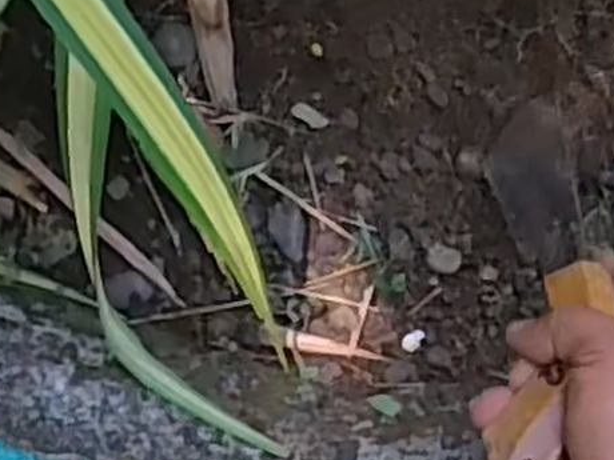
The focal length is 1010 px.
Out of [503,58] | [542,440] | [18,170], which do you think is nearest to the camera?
[542,440]

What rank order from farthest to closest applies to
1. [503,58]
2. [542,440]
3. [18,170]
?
[503,58]
[18,170]
[542,440]

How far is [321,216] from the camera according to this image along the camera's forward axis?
561 millimetres

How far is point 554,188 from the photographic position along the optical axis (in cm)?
52.2

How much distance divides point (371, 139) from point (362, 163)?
1.6cm

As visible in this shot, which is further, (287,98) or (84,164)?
(287,98)

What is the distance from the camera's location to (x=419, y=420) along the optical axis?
0.548 meters

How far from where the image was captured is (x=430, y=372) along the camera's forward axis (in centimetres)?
58.0

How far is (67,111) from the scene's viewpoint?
48.1cm

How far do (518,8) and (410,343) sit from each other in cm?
21.1

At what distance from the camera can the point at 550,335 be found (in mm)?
404

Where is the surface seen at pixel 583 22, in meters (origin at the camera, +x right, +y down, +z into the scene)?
(0.174, -0.131, 0.627)

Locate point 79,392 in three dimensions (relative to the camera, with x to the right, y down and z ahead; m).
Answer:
(-0.105, 0.075, 0.470)

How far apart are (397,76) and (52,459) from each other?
11.39 inches

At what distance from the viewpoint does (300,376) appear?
559mm

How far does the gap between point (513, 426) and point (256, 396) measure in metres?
0.167

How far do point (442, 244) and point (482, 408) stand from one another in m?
0.180

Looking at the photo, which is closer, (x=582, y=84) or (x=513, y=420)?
(x=513, y=420)

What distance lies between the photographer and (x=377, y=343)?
569 millimetres

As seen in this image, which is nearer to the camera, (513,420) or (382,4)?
(513,420)

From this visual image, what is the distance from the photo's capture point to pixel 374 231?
565 mm

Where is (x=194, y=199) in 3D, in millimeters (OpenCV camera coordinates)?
(-48, -13, 429)

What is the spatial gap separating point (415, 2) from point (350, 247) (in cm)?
14.7
